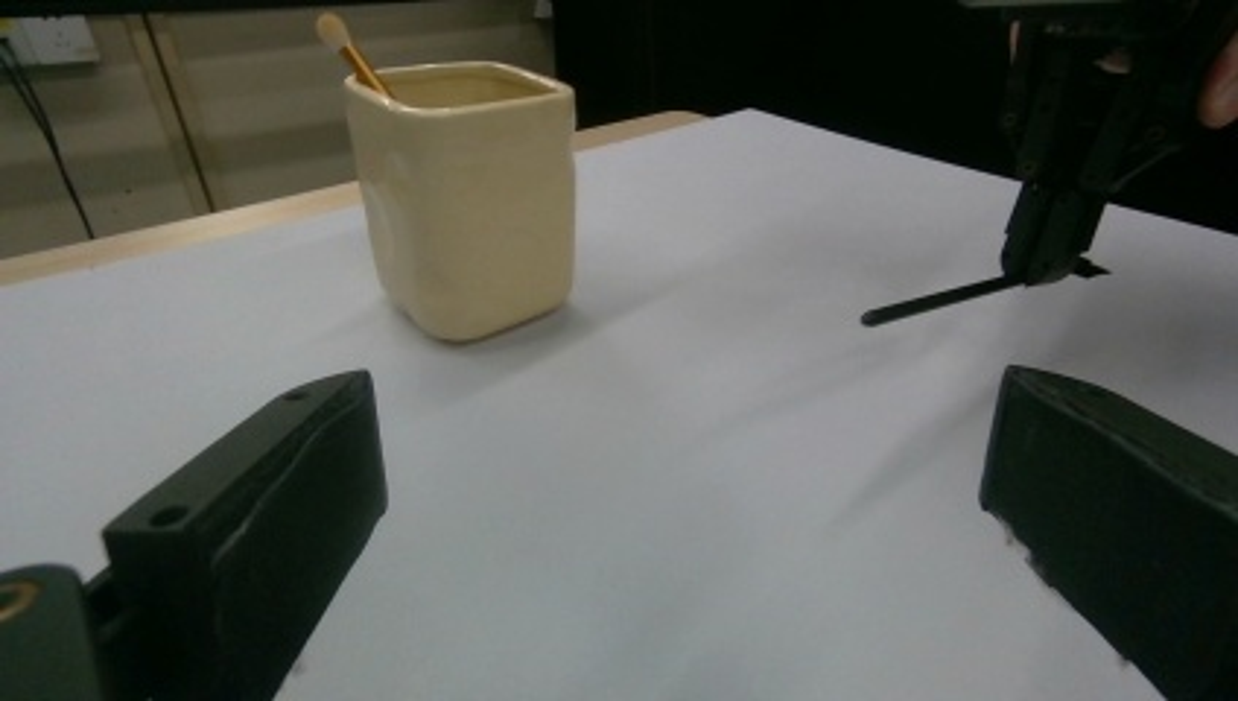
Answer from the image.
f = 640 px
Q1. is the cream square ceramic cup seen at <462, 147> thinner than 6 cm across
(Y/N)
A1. N

